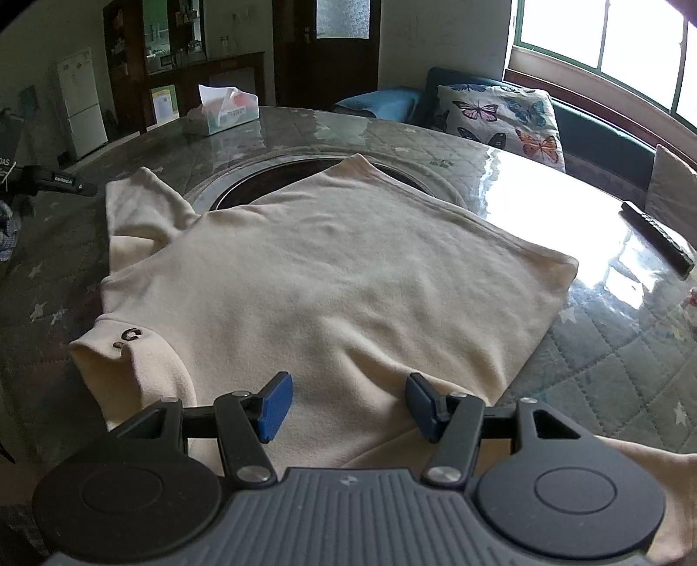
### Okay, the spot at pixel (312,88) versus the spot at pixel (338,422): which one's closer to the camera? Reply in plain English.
The nearer one is the spot at pixel (338,422).

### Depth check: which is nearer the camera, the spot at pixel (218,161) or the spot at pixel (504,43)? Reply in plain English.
The spot at pixel (218,161), I think.

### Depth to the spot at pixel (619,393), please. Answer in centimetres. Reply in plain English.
Around 16.6 cm.

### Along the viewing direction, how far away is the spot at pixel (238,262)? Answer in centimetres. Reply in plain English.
Close to 24.5 cm.

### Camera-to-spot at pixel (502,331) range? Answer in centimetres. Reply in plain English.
The depth is 19.8 cm.

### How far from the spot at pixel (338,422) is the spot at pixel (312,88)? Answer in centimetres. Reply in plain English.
~262.2 cm

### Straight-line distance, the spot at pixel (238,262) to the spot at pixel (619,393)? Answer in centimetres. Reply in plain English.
They're about 30.8 cm apart.

